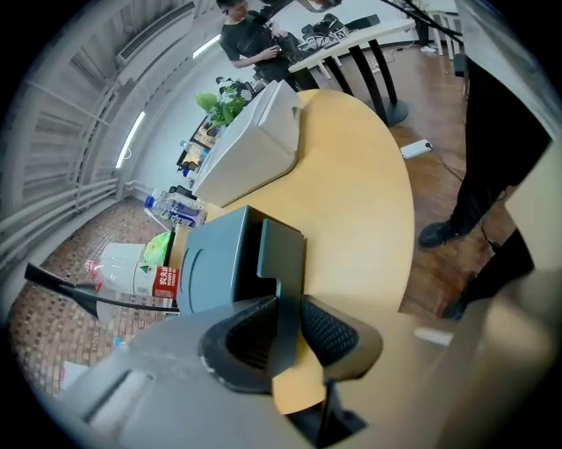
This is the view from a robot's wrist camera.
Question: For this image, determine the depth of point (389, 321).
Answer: 2.5 inches

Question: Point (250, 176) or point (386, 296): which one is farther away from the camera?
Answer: point (250, 176)

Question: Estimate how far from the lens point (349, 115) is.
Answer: 5.6 inches

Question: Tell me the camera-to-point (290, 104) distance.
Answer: 7.0 inches

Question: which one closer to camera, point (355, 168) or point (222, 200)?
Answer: point (355, 168)

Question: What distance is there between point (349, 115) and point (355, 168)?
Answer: 3.9 inches

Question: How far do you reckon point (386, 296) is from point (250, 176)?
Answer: 9.1 inches

